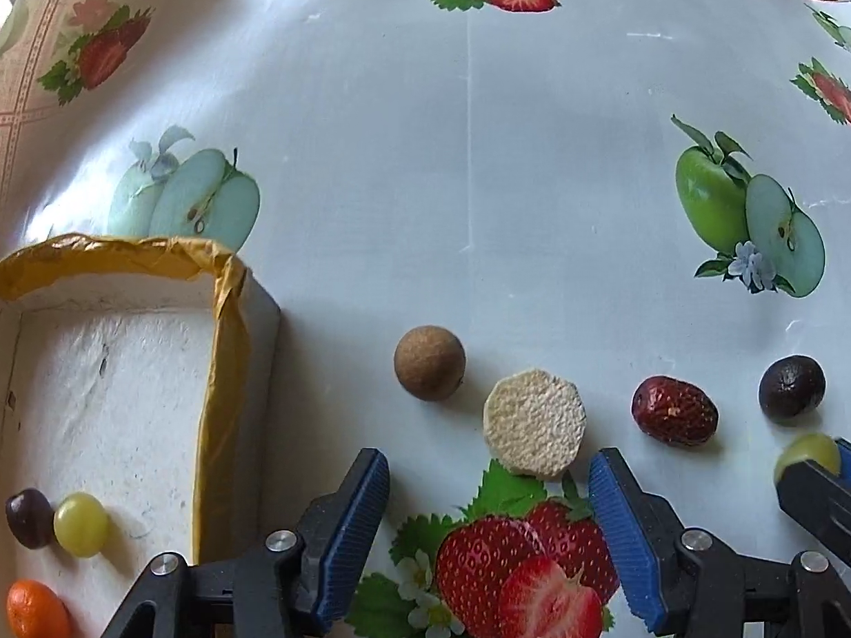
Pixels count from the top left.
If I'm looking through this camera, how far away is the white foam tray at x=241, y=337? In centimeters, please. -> 10 centimeters
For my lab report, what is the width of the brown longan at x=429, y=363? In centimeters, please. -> 2 centimeters
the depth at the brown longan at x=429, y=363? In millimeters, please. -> 115 millimeters
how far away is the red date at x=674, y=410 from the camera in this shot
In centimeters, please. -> 12 centimeters
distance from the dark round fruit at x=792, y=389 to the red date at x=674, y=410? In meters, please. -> 0.05 meters
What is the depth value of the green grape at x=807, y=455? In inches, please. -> 4 inches
